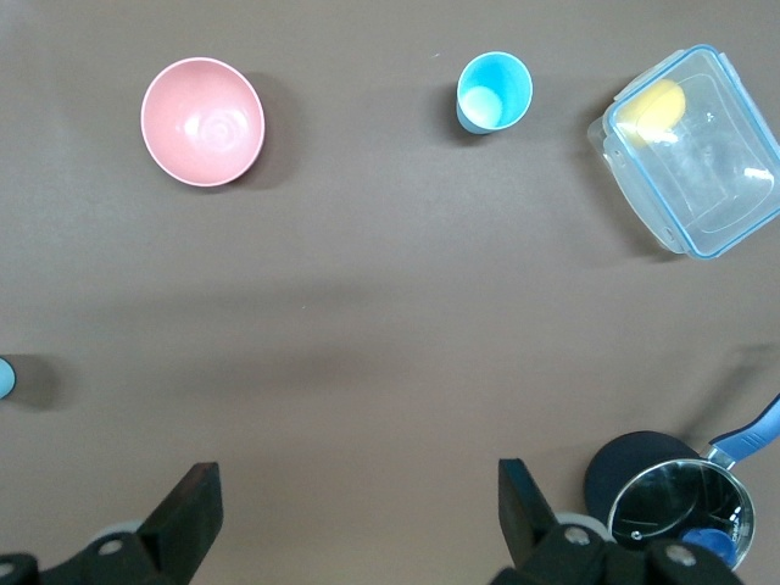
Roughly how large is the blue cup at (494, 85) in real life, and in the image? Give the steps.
Real size: about 8.7 cm
Edge pixels: (494, 51), (494, 131)
Size in pixels = 131 - 51 = 80 px
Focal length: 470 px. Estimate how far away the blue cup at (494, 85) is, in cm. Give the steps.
Depth = focal length * real size / size in pixels = 470 * 8.7 / 80 = 51.1 cm
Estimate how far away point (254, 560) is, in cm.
64.2
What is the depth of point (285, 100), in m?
0.552
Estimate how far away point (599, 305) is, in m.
0.590
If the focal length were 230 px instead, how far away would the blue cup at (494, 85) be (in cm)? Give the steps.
Depth = focal length * real size / size in pixels = 230 * 8.7 / 80 = 25.0 cm
